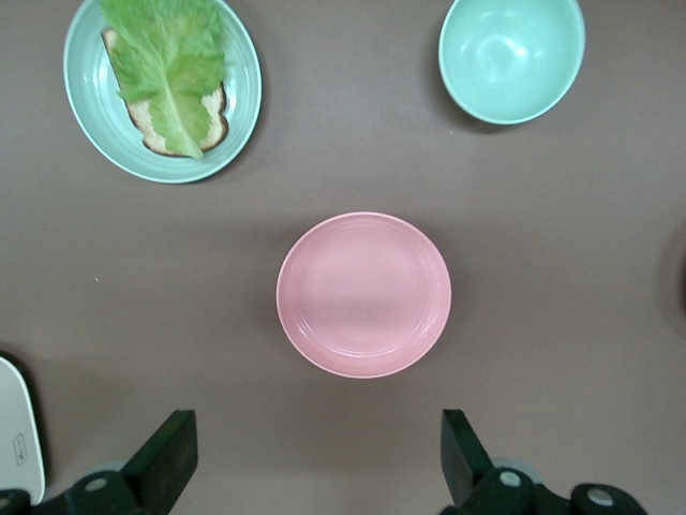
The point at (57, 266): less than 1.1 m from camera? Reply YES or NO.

YES

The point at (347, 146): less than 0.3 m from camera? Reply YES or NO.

NO

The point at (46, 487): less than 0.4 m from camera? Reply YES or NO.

NO

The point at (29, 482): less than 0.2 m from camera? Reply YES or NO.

NO

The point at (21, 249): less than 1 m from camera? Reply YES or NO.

YES

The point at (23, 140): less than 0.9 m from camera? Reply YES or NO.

YES

